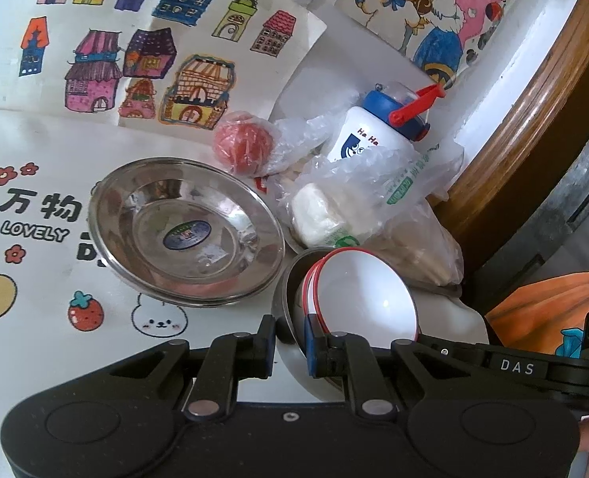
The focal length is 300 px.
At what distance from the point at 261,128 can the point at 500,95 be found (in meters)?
0.463

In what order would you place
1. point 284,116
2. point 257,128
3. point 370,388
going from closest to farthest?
point 370,388, point 257,128, point 284,116

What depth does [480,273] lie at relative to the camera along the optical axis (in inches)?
25.13

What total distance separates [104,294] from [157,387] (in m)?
0.156

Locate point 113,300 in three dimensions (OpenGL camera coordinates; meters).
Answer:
(-0.129, -0.043, -0.179)

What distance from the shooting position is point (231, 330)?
0.212 metres

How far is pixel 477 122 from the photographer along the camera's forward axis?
462mm

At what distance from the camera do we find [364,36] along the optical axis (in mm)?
328

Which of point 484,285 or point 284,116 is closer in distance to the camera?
point 284,116

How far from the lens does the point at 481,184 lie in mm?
447

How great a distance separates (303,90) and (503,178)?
365 mm

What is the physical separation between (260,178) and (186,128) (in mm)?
124

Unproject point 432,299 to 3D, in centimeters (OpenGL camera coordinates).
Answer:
(19.1, -8.3, -37.0)

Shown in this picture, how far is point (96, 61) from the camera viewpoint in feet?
0.814

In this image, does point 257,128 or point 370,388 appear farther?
point 257,128

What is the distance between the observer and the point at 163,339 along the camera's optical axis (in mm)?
180

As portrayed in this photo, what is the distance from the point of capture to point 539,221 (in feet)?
1.682

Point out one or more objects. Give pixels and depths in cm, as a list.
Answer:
- steel bowl (287, 296): 17.5 cm
- steel plate (185, 232): 24.8 cm
